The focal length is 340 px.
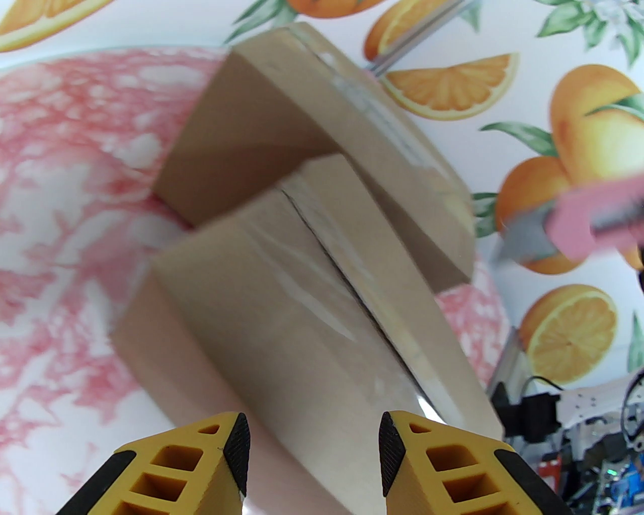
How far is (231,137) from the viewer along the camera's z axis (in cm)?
21.1

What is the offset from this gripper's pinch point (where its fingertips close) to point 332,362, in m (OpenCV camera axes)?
(0.014, -0.001, 0.050)

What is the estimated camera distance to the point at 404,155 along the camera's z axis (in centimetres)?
23.4

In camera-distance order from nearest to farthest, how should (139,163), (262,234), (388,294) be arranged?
1. (262,234)
2. (388,294)
3. (139,163)

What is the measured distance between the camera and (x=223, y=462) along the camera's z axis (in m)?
0.06

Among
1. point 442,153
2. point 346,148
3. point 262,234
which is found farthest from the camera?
point 442,153

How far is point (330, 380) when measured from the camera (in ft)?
0.47

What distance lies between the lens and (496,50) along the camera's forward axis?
0.54 meters

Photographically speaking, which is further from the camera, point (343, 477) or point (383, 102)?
point (383, 102)

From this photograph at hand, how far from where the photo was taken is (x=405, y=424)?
3.10 inches

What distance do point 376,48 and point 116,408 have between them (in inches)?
31.70

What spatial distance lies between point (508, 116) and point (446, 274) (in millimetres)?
579

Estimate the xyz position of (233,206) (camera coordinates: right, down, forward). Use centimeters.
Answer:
(-6.2, -4.1, 25.7)

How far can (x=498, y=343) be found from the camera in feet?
2.03

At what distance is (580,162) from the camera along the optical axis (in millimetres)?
509

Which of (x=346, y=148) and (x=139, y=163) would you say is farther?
(x=139, y=163)

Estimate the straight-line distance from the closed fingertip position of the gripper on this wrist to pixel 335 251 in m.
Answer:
0.08

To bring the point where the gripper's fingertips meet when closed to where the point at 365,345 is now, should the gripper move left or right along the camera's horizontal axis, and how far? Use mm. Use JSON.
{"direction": "right", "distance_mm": 29}

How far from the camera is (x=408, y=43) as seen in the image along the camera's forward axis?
649 millimetres

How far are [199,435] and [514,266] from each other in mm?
795

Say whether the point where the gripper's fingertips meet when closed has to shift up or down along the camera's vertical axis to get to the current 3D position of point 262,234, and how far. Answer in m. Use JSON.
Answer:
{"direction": "up", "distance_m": 0.056}

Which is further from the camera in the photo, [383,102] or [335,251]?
[383,102]

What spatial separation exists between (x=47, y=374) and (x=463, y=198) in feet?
1.21

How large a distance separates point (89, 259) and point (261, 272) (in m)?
0.18

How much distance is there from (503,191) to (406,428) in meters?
0.73

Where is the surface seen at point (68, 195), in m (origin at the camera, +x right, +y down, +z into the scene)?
(-0.211, -0.055, 0.227)

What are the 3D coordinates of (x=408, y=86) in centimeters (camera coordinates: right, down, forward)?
(23.1, -41.8, 71.9)
